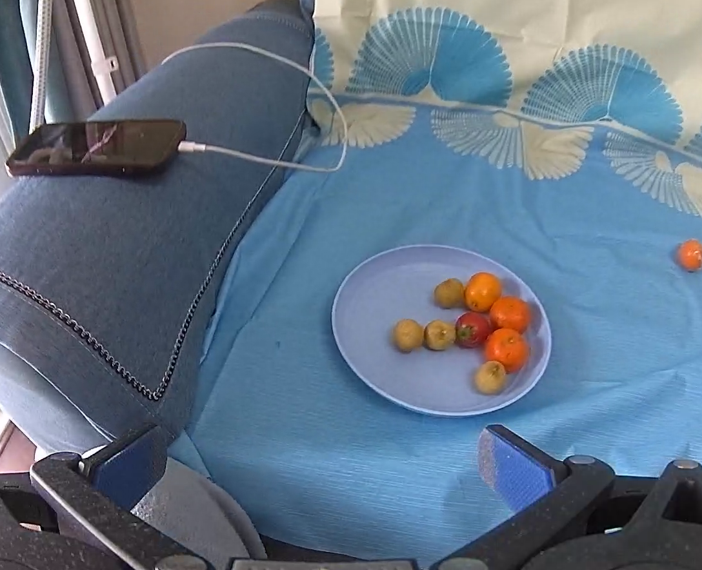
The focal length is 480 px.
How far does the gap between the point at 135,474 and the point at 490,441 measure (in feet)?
0.325

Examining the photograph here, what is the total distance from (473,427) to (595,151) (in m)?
0.521

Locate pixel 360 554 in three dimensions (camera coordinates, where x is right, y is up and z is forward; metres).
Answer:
(0.009, -0.189, 0.300)

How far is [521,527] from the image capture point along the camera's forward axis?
69mm

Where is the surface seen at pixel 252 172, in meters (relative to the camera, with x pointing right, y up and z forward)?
(-0.106, 0.123, 0.506)

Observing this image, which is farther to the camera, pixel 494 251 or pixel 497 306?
pixel 494 251

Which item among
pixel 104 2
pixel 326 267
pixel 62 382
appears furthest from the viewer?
pixel 104 2

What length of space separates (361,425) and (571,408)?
174 millimetres

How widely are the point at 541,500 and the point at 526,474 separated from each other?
2.9 cm

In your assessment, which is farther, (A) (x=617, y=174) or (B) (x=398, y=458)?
(A) (x=617, y=174)

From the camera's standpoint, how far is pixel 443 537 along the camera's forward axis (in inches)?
11.73

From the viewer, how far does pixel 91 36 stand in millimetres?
673

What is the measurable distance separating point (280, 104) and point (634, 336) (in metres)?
0.494

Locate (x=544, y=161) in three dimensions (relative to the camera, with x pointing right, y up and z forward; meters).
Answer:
(0.279, 0.179, 0.636)

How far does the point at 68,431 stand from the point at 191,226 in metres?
0.196

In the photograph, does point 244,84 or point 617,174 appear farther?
point 617,174

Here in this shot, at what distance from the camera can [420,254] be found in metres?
0.477

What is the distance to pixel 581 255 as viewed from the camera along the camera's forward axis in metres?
0.509

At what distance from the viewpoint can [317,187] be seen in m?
0.588

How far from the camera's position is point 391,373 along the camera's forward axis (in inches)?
15.37

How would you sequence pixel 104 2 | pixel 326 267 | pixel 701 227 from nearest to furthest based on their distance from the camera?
pixel 326 267 < pixel 701 227 < pixel 104 2

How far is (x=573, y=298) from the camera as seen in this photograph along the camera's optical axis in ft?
1.512

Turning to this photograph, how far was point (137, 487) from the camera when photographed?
10.9 cm
